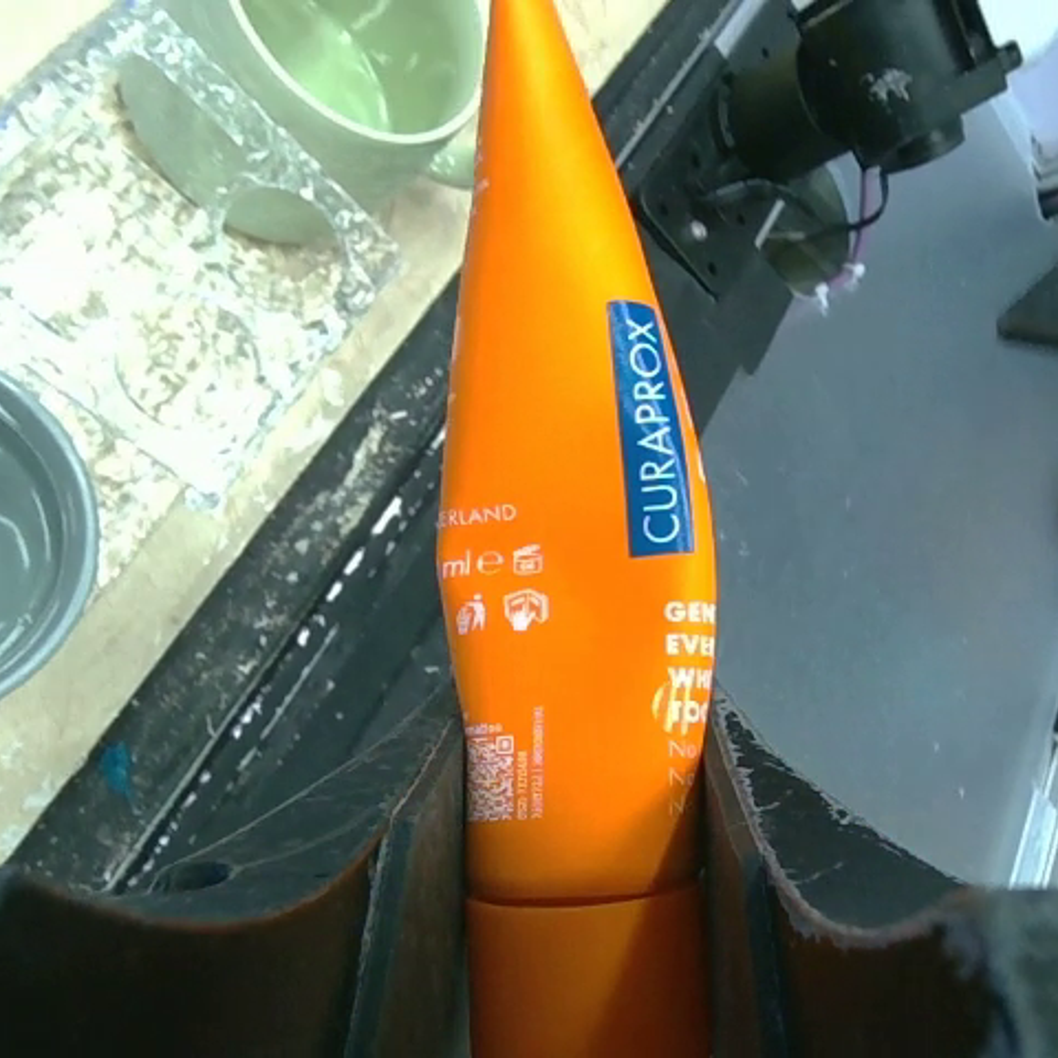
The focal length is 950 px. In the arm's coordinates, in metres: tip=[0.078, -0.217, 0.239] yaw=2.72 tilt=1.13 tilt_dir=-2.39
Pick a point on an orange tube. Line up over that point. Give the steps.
Orange tube: pixel (576, 560)
Going straight down, the gripper lands at: (182, 677)
Gap right in the picture ≈ -0.026 m, after correcting for the viewing angle (in raw pixels, the point is right of the landing spot)
Gap up in the picture ≈ 0.016 m
Picture right, in the arm's axes = (cos(yaw), sin(yaw)) = (cos(2.72), sin(2.72)) = (-0.912, 0.409)
Picture up, in the arm's axes = (-sin(yaw), cos(yaw)) = (-0.409, -0.912)
Move = gap right × picture right + gap up × picture up = -0.026 × (-0.912, 0.409) + 0.016 × (-0.409, -0.912) = (0.017, -0.025) m
Goal = tip + move = (0.078, -0.217) + (0.017, -0.025) = (0.095, -0.242) m
Distance to move = √(0.017² + (-0.025)²) = 0.030 m
Lined up to begin with (within 0.02 m)? 0.030 ≥ 0.02, so no
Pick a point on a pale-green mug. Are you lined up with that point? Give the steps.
Pale-green mug: pixel (355, 71)
Going straight down, the gripper lands at: (182, 677)
Gap right in the picture ≈ 0.036 m
Gap up in the picture ≈ 0.231 m
Picture right, in the arm's axes = (cos(yaw), sin(yaw)) = (cos(2.72), sin(2.72)) = (-0.912, 0.409)
Picture up, in the arm's axes = (-sin(yaw), cos(yaw)) = (-0.409, -0.912)
Move = gap right × picture right + gap up × picture up = 0.036 × (-0.912, 0.409) + 0.231 × (-0.409, -0.912) = (-0.127, -0.196) m
Goal = tip + move = (0.078, -0.217) + (-0.127, -0.196) = (-0.049, -0.413) m
Distance to move = √((-0.127)² + (-0.196)²) = 0.234 m
Lined up (within 0.02 m)? 0.234 ≥ 0.02, so no
